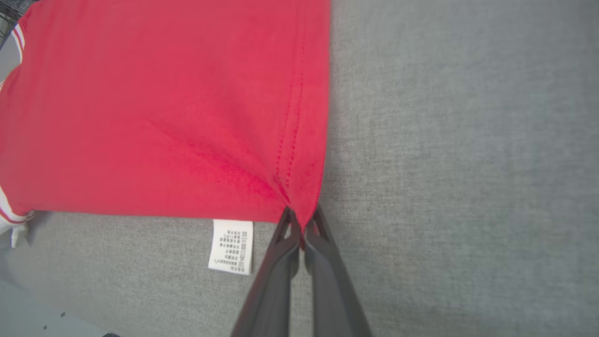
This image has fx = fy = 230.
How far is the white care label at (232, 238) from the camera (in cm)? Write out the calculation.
True span ~ 2.6 cm
Edge pixels: (229, 271), (235, 220)
Span in pixels = sqrt((235 - 229)**2 + (271 - 220)**2) = 51 px
Distance from the camera = focal length * true span / span in pixels = 230 * 2.6 / 51 = 11.7 cm
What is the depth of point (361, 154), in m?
0.099
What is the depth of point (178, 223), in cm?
13.7
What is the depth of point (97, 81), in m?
0.175
